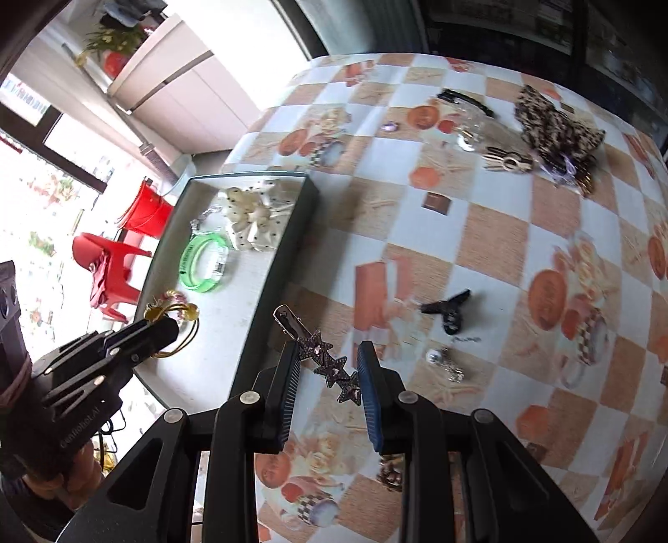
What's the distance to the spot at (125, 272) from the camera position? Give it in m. 1.422 meters
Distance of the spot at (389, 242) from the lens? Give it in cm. 22.8 centimeters
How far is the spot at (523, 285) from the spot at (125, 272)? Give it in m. 2.043 meters
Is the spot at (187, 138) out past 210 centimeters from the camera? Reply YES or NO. NO
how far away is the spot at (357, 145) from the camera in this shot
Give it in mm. 274 millimeters
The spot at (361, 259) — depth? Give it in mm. 233 millimeters
